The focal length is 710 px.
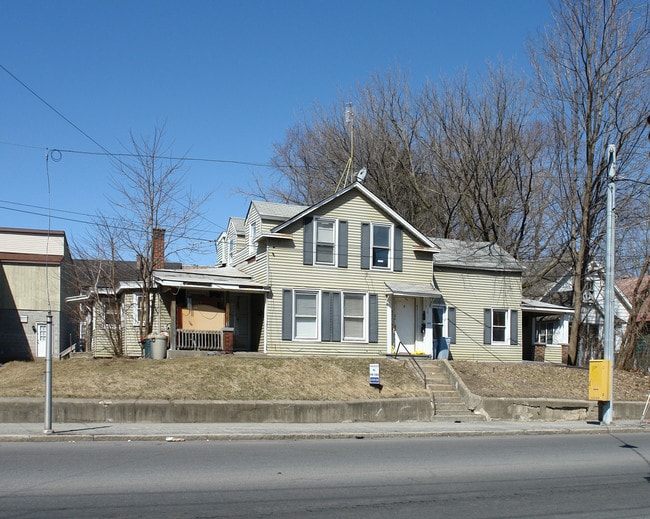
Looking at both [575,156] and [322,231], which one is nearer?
[322,231]

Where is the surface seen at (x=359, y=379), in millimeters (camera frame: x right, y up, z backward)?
(1149, -3995, -23672)

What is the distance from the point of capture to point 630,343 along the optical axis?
32.2m

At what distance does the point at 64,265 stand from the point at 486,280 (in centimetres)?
2341

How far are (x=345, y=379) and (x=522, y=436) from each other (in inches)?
246

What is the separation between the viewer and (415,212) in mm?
45125

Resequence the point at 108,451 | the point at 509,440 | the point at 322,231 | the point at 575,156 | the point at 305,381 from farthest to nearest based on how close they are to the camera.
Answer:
the point at 575,156 → the point at 322,231 → the point at 305,381 → the point at 509,440 → the point at 108,451

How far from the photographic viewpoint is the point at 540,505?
33.3ft

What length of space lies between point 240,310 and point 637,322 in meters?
18.9

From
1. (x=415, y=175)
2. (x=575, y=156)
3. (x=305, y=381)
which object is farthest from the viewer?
(x=415, y=175)

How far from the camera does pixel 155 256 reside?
2830 cm

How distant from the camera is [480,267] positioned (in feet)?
103

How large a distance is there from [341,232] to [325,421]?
9.40 metres

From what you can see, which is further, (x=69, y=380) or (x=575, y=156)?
(x=575, y=156)

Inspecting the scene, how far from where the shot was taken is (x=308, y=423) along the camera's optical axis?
2011 cm

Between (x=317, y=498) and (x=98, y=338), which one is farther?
(x=98, y=338)

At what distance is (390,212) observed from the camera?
28.6 metres

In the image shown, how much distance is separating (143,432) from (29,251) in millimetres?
25795

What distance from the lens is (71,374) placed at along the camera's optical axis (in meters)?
20.2

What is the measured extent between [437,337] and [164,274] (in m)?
11.7

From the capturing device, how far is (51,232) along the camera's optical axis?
39688 millimetres

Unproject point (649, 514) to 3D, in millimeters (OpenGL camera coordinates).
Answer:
(4535, -3564, -9938)

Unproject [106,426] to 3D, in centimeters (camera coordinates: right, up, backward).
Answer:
(-533, -408, -1736)
